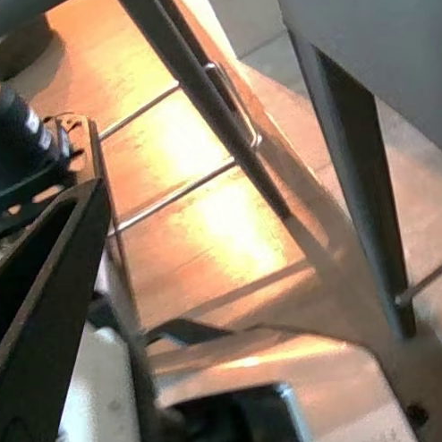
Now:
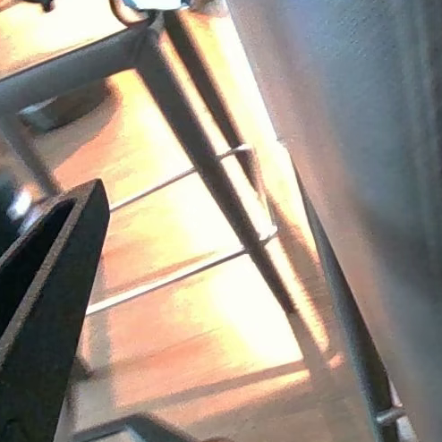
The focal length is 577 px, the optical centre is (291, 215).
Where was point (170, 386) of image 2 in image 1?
[183, 304]
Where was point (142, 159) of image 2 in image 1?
[104, 97]
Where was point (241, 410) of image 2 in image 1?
[256, 312]
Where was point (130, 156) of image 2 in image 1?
[90, 96]
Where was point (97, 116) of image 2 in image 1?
[48, 61]
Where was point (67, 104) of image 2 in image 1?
[9, 55]
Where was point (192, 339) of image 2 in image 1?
[195, 258]
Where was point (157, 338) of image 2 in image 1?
[159, 263]
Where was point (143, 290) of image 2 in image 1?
[135, 221]
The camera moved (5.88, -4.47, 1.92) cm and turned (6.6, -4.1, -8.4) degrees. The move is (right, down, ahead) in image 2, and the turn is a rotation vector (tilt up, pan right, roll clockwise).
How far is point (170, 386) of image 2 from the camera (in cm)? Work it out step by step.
In image 1: (183, 304)
Lens distortion: small
Without the rotation = (183, 304) rotated by (-6.6, 4.1, 8.4) degrees = (206, 358)
Disparity in x = 206 − 170 = 36 px
Pixels from centre = 206 − 291 = -85 px
Depth = (focal length × move right − pixels from centre × move ahead) ÷ disparity = (577 × 5.88 − (-85) × 1.92) ÷ 36 = (3392.76 − (-163.2)) ÷ 36 = 3555.96 ÷ 36 = 98.8 cm
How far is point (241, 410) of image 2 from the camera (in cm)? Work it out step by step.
In image 1: (256, 312)
Lens distortion: small
Without the rotation = (256, 312) rotated by (-6.6, 4.1, 8.4) degrees = (278, 378)
Disparity in x = 278 − 241 = 37 px
Pixels from centre = 278 − 291 = -13 px
Depth = (focal length × move right − pixels from centre × move ahead) ÷ disparity = (577 × 5.88 − (-13) × 1.92) ÷ 37 = (3392.76 − (-24.96)) ÷ 37 = 3417.72 ÷ 37 = 92.4 cm
